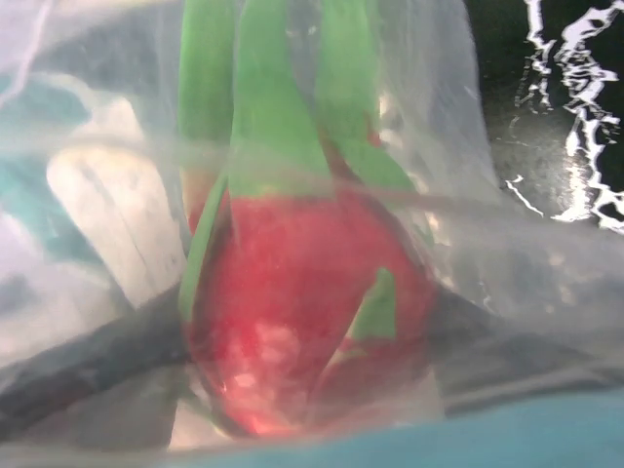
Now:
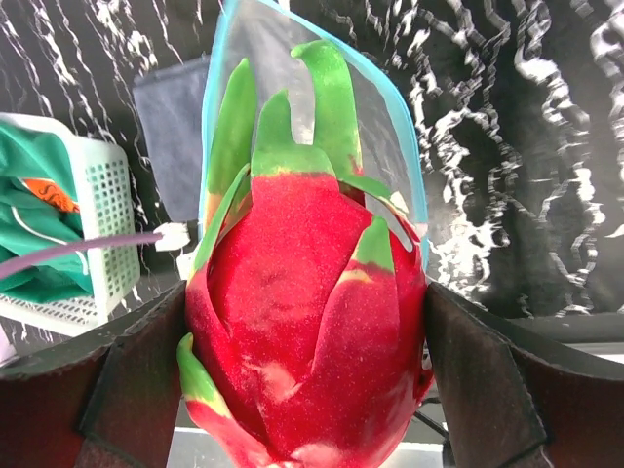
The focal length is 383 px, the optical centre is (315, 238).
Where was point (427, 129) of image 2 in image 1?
[547, 44]
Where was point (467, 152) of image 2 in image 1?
[613, 77]
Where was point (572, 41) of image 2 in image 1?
out of view
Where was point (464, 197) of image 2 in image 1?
[599, 148]
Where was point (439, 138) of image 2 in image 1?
[565, 58]
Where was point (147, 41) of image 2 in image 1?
out of view
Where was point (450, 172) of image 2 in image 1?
[581, 109]
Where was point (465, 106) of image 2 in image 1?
out of view
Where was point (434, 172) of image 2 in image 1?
[551, 111]
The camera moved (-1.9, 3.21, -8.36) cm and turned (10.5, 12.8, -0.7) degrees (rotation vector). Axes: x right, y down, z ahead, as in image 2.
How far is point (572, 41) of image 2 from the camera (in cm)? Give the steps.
Match in image 1: out of view, so can't triangulate
Depth ≈ 30.4 cm
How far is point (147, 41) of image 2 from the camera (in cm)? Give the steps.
Match in image 1: out of view, so can't triangulate
Depth ≈ 43.6 cm
